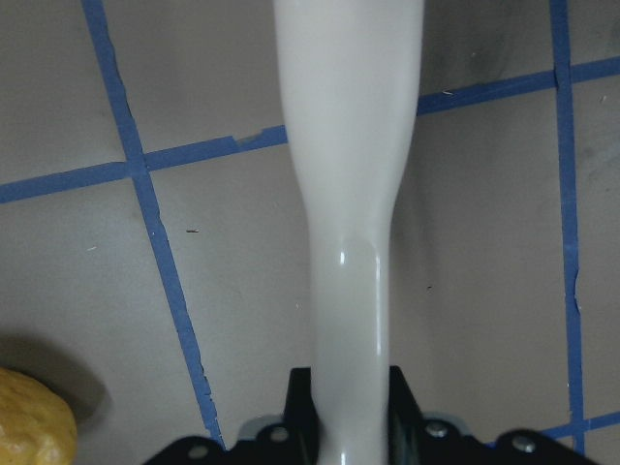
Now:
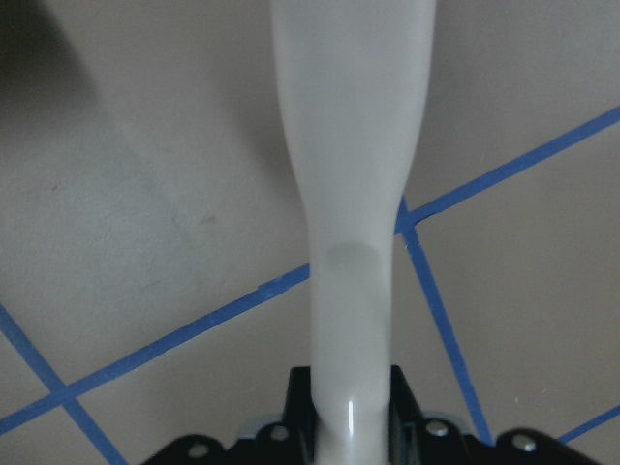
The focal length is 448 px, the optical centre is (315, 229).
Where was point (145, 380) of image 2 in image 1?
out of view
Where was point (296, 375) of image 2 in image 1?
on the gripper
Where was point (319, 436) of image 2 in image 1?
moved
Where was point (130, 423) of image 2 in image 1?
out of view
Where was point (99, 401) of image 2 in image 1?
out of view
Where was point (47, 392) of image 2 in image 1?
out of view
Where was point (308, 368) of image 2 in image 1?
on the gripper
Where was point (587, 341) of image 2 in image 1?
out of view
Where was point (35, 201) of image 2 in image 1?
out of view
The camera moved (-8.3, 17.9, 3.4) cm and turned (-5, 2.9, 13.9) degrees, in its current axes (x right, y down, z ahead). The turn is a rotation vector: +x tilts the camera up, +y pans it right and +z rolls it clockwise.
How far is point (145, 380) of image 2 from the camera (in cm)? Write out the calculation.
In image 1: out of view, so can't triangulate
Estimated depth ~ 28.2 cm
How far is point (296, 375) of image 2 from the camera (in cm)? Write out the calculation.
In image 1: it moves with the camera, so can't triangulate
Estimated depth ~ 14.9 cm
